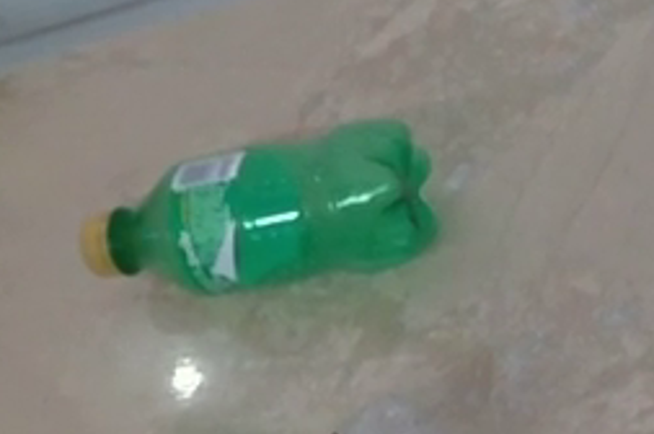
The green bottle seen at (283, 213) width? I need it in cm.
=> 5.8 cm
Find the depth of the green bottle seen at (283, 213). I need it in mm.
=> 412 mm
